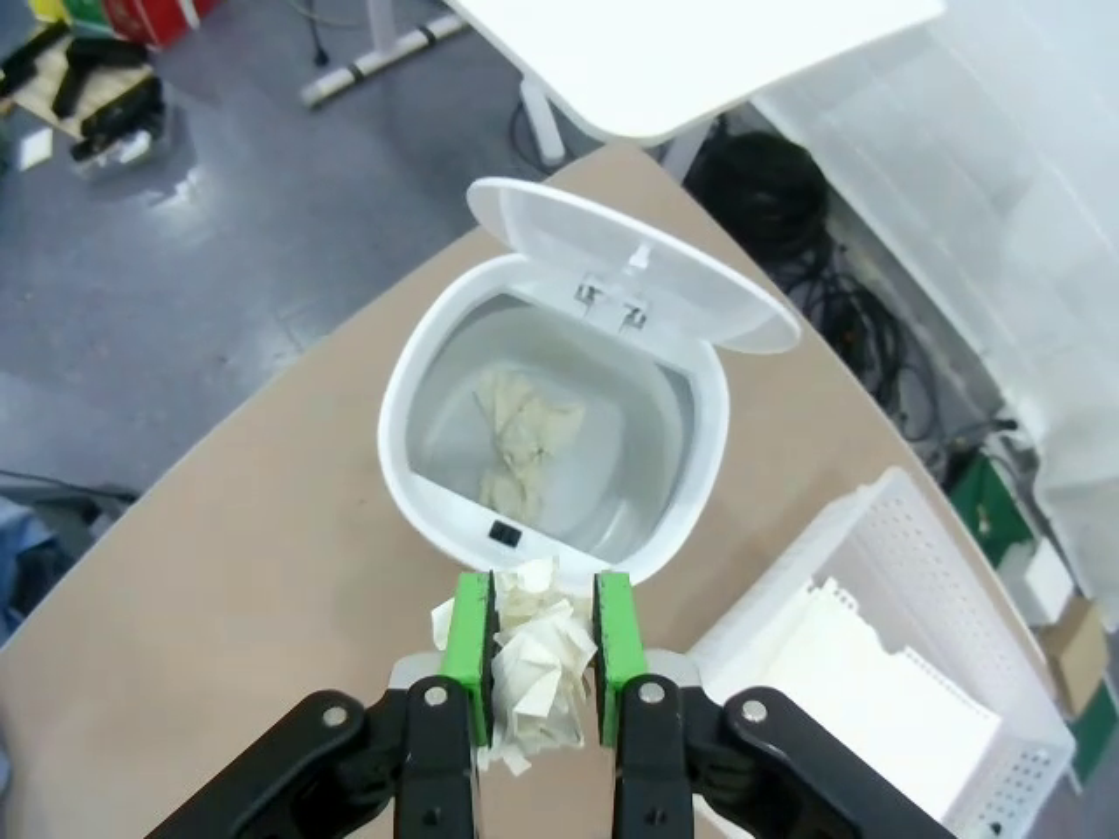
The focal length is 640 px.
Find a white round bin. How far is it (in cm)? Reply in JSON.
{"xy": [597, 324], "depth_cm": 26.8}
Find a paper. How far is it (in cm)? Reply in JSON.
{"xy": [546, 638], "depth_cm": 13.4}
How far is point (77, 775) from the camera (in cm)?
29.1
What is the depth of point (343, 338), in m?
0.380
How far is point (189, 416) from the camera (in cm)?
120.7
